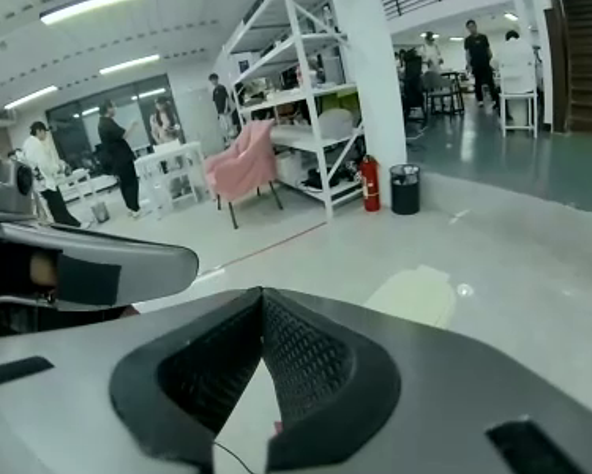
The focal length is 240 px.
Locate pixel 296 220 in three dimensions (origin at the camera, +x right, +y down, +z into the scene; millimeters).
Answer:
(1, -135, 1992)

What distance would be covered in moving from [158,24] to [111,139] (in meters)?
2.262

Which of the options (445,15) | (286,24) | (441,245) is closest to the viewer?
(441,245)

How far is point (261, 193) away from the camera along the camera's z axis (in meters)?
2.687

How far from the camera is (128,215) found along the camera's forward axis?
9.145ft

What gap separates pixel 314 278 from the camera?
1378 mm

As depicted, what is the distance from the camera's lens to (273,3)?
1.309m

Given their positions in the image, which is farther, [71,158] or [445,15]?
[445,15]

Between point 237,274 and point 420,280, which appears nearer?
point 420,280

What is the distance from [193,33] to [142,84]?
155.7 cm

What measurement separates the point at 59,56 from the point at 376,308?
16.742ft

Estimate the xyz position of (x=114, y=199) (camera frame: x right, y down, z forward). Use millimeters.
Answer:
(-3393, -543, 3693)

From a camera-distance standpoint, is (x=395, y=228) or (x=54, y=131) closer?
(x=395, y=228)

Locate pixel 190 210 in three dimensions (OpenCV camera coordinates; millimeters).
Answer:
(-1214, -266, 2572)

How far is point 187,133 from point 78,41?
278.3cm

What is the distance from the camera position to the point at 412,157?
1974 mm

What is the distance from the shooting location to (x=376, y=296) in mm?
703

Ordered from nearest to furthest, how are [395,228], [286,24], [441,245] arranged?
[441,245]
[395,228]
[286,24]

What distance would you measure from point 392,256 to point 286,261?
0.644m

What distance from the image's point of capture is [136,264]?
126mm

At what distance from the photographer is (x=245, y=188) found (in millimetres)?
1998

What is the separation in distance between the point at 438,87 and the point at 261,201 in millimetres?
3163

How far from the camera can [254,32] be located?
184.7 cm
